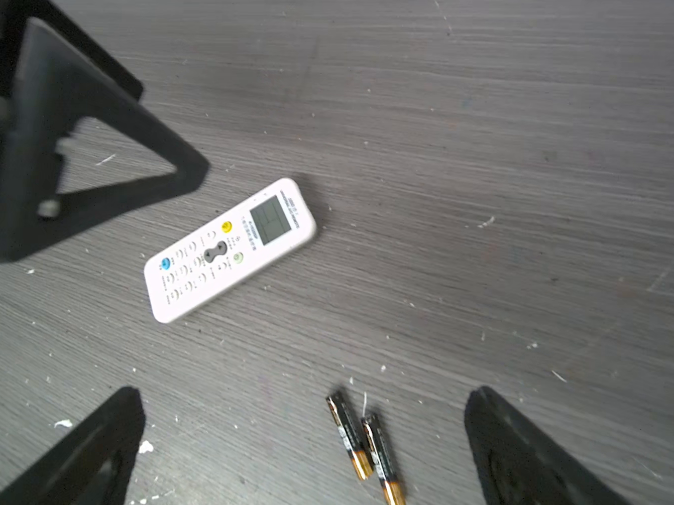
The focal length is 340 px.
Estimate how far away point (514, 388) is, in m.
0.19
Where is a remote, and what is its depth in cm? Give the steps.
Location: (262, 229)
Opposite edges: (149, 296), (305, 203)
Size in pixels = sqrt((305 - 149)^2 + (296 - 203)^2) = 182 px
True size ≈ 13.1 cm
Distance = focal length * true size / size in pixels = 340 * 13.1 / 182 = 24.5 cm
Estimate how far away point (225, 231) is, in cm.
24.9
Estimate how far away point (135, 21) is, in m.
0.40
